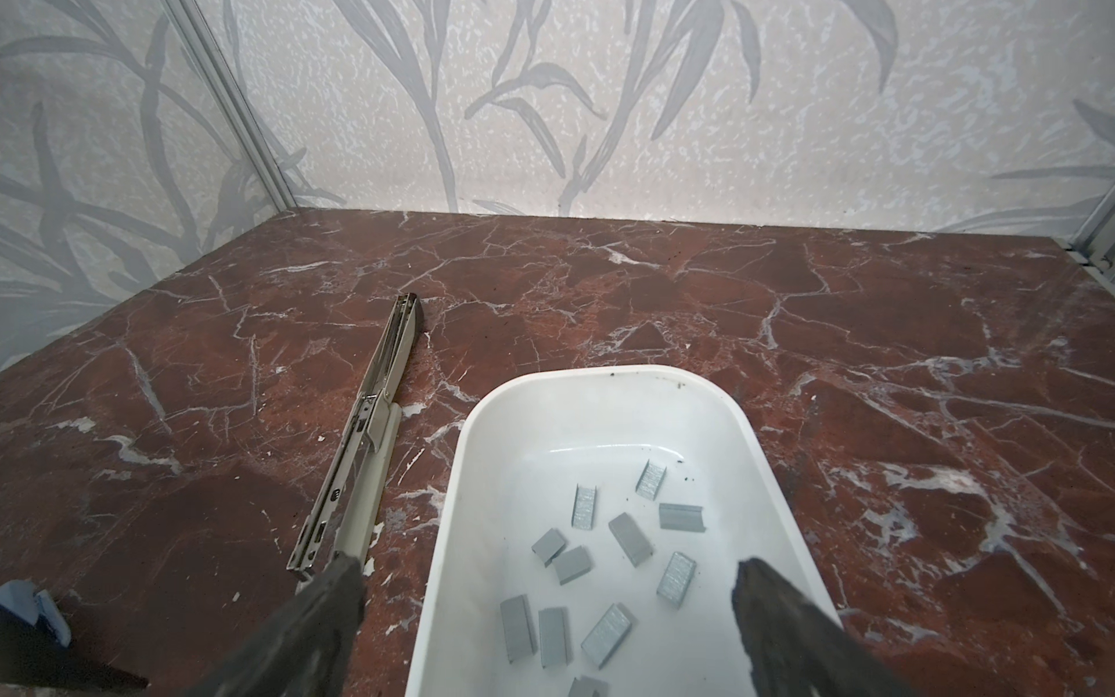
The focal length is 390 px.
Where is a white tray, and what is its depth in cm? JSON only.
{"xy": [563, 429], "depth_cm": 27.9}
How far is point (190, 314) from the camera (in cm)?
51.3
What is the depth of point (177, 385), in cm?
40.8
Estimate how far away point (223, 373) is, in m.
0.414
